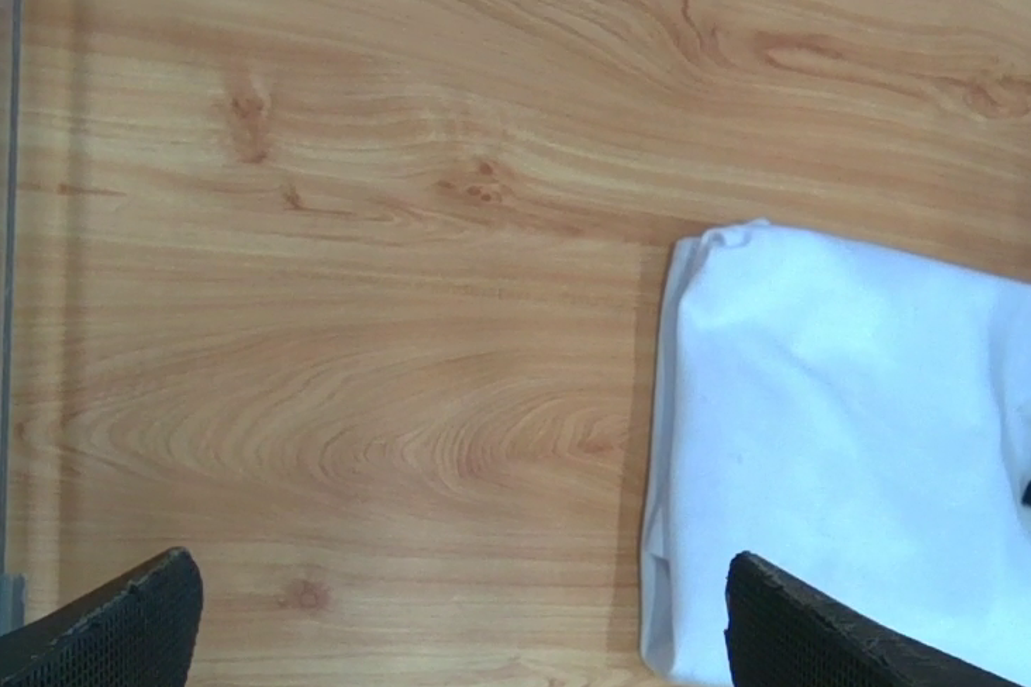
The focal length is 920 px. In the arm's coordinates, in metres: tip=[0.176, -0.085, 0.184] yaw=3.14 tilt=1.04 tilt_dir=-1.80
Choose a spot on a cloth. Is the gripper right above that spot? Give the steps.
Cloth: at (876, 386)
Spot straight below the gripper: (282, 569)
Error right in the picture ≈ 0.244 m
Error up in the picture ≈ 0.078 m
Picture right, in the arm's axes = (cos(yaw), sin(yaw)) = (cos(3.14), sin(3.14)) = (-1.000, 0.002)
Picture up, in the arm's axes = (-sin(yaw), cos(yaw)) = (-0.002, -1.000)
Move = error right · picture right + error up · picture up = 0.244 · (-1.000, 0.002) + 0.078 · (-0.002, -1.000) = (-0.244, -0.078) m
Goal = tip + move = (0.176, -0.085) + (-0.244, -0.078) = (-0.068, -0.163) m
Distance to move = √((-0.244)² + (-0.078)²) = 0.256 m
Lined up (within 0.02 m)? 0.256 ≥ 0.02, so no
